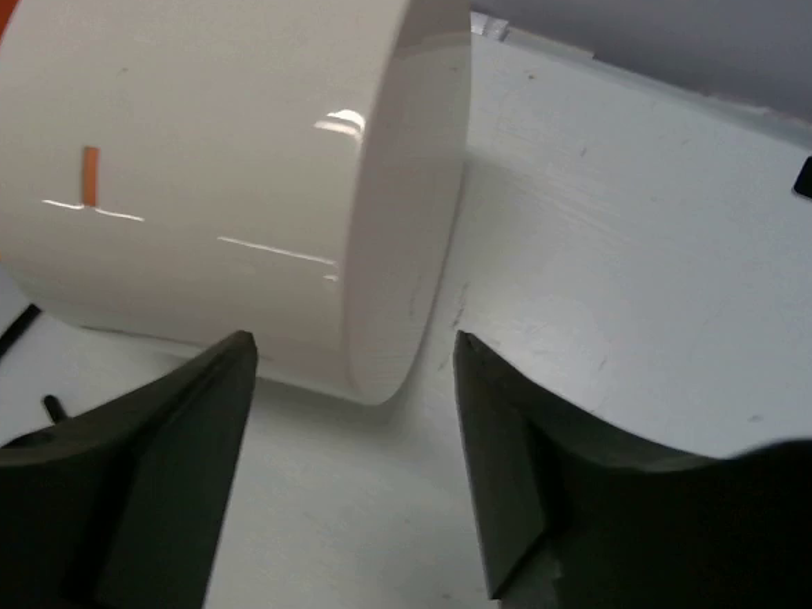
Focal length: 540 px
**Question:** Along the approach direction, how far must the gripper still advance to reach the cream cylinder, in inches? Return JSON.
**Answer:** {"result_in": 3.4}

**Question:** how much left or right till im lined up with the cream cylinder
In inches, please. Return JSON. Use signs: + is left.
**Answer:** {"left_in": 1.3}

